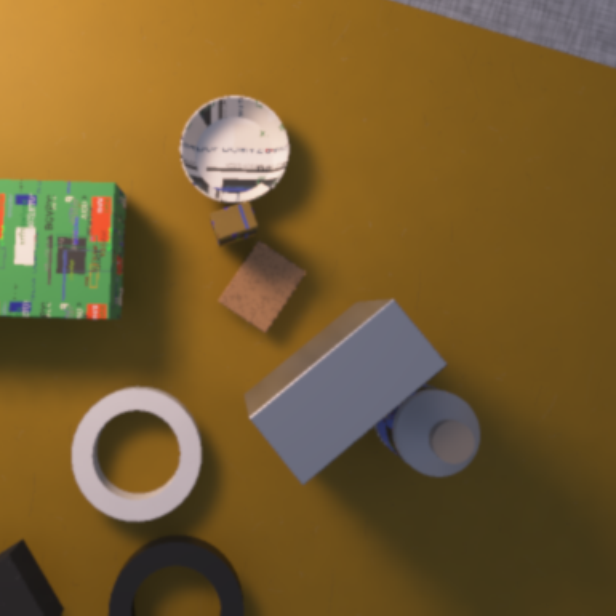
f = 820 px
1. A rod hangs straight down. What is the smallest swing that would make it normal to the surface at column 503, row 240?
0°.
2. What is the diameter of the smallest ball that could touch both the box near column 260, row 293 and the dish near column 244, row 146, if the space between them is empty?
36 millimeters.
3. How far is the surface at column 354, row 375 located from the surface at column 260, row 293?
169 millimeters.
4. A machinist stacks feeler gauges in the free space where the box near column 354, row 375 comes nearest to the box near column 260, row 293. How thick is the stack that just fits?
31 millimeters.
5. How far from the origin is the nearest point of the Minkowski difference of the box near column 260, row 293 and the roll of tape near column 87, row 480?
93 millimeters.
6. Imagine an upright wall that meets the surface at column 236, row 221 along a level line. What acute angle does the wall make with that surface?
89°.
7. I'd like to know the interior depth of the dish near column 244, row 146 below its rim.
27 millimeters.
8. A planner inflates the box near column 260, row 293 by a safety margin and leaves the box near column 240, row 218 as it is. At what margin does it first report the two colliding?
7 millimeters.
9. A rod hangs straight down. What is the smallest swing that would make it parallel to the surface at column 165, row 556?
90°.
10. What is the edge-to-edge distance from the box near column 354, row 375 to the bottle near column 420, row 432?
17 millimeters.
